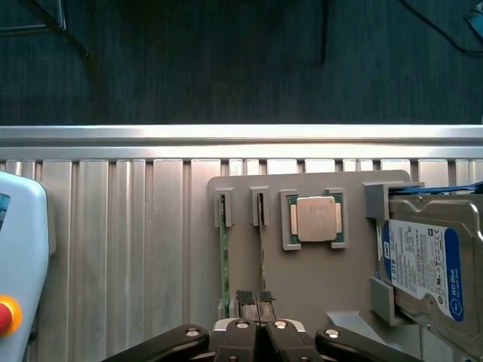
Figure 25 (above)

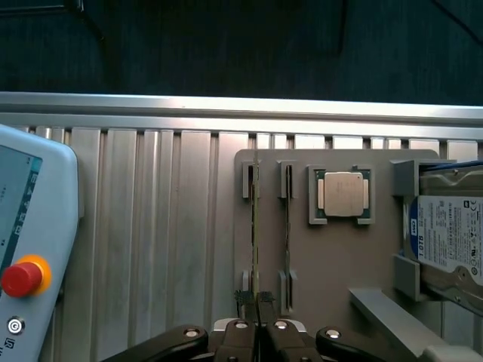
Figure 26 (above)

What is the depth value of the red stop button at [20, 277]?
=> 0.255 m
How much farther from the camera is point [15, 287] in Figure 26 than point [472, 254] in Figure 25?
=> 0.082 m
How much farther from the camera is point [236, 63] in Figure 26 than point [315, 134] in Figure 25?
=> 0.870 m
